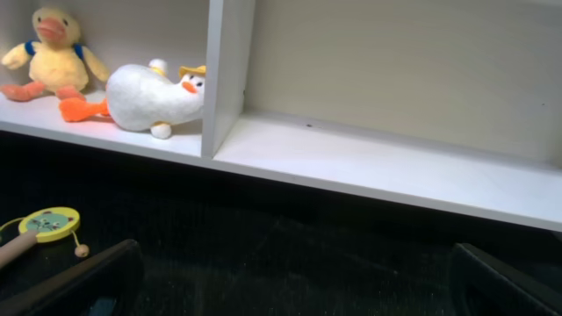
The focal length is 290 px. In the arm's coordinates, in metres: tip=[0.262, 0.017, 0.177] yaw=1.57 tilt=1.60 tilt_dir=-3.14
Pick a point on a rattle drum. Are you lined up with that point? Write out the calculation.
Rattle drum: pixel (44, 227)
Where the gripper would land if it went straight down: below the image
Offset right in the image ≈ -0.221 m
Offset up in the image ≈ 0.147 m
Image right, in the arm's axes = (cos(yaw), sin(yaw)) = (cos(1.57), sin(1.57)) = (0.001, 1.000)
Image up, in the arm's axes = (-sin(yaw), cos(yaw)) = (-1.000, 0.001)
Move = offset right × image right + offset up × image up = -0.221 × (0.001, 1.000) + 0.147 × (-1.000, 0.001) = (-0.147, -0.221) m
Target = tip + move = (0.262, 0.017) + (-0.147, -0.221) = (0.115, -0.204) m
Length of the move = √((-0.147)² + (-0.221)²) = 0.265 m
Lined up (within 0.02 m)? 0.265 ≥ 0.02, so no
